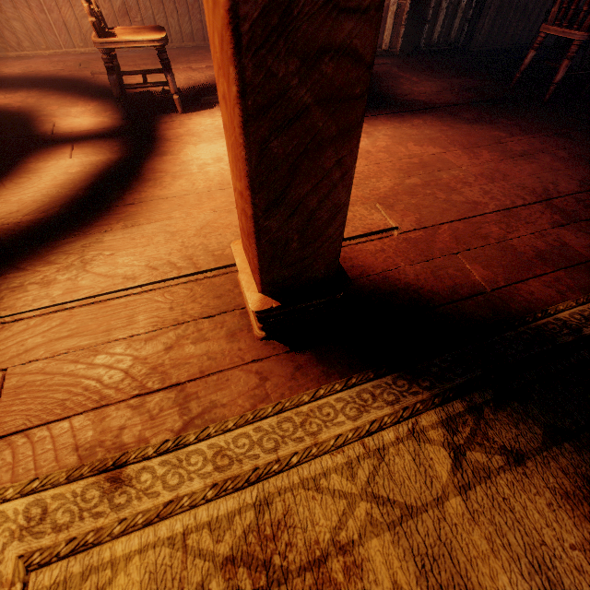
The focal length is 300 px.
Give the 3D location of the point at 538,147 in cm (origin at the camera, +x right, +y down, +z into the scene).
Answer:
(189, -114, 228)

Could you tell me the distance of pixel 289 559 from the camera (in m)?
0.73

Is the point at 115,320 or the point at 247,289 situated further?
the point at 115,320

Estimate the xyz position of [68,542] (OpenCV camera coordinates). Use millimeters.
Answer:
(-570, 623, 743)

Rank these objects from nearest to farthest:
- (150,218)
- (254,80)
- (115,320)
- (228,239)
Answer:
(254,80) < (115,320) < (228,239) < (150,218)

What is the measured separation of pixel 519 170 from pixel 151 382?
2587 millimetres

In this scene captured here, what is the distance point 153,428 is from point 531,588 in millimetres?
1070

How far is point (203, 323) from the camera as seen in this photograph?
3.94 ft

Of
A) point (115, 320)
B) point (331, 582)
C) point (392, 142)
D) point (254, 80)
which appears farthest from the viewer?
point (392, 142)

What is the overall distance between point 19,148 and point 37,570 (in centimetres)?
265

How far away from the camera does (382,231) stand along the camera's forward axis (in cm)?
158

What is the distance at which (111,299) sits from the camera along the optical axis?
50.2 inches

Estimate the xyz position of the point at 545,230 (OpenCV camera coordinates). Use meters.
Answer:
(1.37, -0.35, 1.62)

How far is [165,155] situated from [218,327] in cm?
160

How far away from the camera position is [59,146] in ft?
7.20

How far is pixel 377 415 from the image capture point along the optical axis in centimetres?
94

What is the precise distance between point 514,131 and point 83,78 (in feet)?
14.3

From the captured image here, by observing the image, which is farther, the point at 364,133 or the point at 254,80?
the point at 364,133

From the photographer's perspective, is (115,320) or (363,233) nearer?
(115,320)

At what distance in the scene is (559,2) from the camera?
266 cm

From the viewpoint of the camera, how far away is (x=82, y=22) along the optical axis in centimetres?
376

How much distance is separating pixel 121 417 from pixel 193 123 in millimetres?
2428

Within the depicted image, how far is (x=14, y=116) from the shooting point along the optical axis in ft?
8.32
